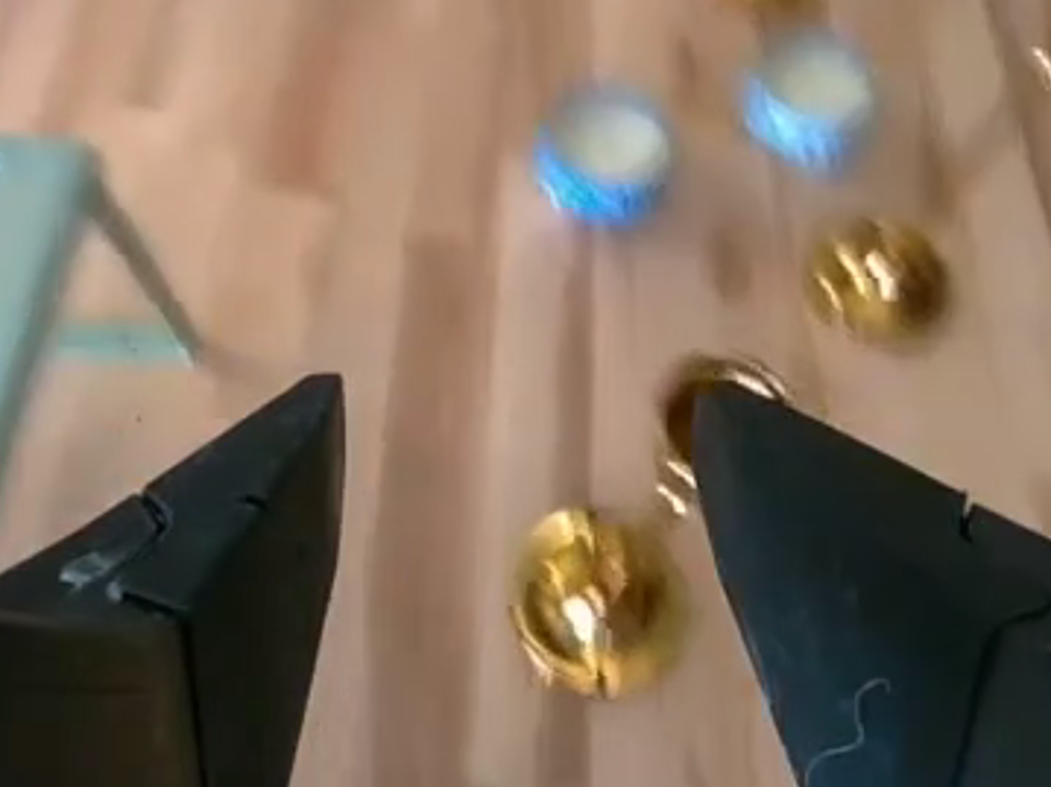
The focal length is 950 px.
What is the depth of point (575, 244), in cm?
45.5
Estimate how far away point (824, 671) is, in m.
0.079
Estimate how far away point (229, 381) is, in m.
0.417
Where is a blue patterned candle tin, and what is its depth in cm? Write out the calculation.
Position in the image: (604, 144)
Edges: (540, 133), (665, 174)
Size in the image = sqrt((665 - 540)^2 + (174 - 133)^2) = 132 px
True size ≈ 6.1 cm
Distance from the camera = focal length * true size / size in the image = 950 * 6.1 / 132 = 43.9 cm
